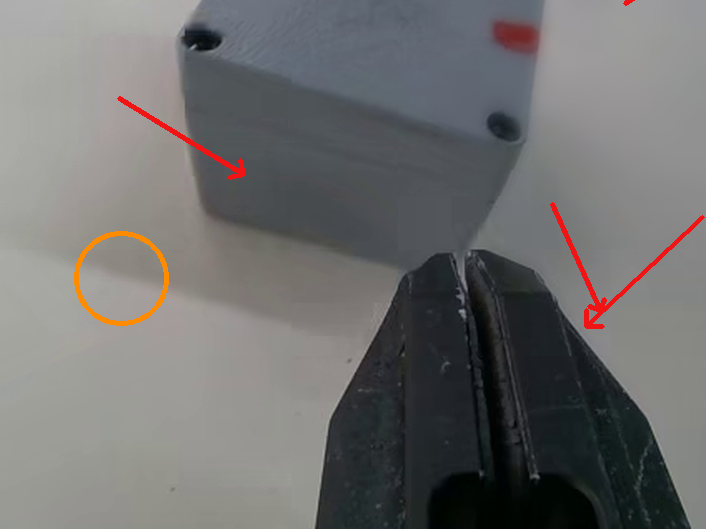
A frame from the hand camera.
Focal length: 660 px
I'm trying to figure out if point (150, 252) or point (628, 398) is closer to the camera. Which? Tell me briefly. point (628, 398)
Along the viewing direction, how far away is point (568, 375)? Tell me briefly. The camera is 2.6 in from point (568, 375).
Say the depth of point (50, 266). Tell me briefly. About 6.5 in from the camera.
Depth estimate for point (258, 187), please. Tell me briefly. I'd say 6.1 in.
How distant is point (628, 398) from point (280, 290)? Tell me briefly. About 4.5 in, straight-line.
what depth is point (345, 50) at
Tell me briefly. The camera is 5.2 in from point (345, 50).
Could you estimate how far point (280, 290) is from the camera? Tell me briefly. It's about 6.7 in away.
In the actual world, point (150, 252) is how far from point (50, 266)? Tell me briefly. My estimate is 0.9 in.
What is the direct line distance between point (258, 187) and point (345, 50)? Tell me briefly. roughly 1.6 in
